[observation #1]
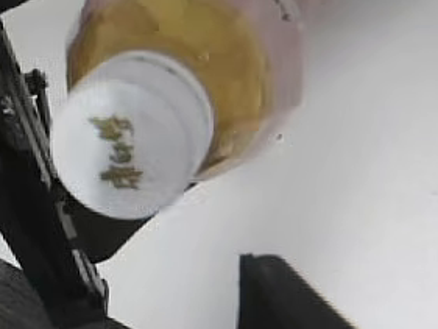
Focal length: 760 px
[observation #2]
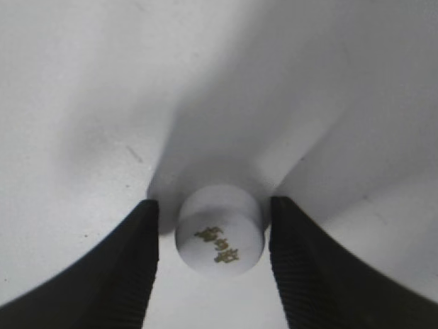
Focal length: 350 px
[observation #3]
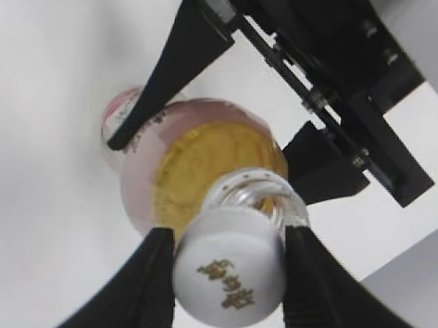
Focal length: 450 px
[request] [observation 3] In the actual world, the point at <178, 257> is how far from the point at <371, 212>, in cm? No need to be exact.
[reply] 44 centimetres
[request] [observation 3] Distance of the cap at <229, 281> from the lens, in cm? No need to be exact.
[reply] 11 centimetres
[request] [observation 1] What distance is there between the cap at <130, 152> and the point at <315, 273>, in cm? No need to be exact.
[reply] 22 centimetres
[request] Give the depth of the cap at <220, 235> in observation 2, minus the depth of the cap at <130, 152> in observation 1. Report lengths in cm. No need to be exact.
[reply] -6 centimetres
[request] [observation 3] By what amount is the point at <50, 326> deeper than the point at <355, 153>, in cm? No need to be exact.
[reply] 12 centimetres
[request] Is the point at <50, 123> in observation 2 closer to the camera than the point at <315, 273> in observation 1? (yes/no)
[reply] Yes
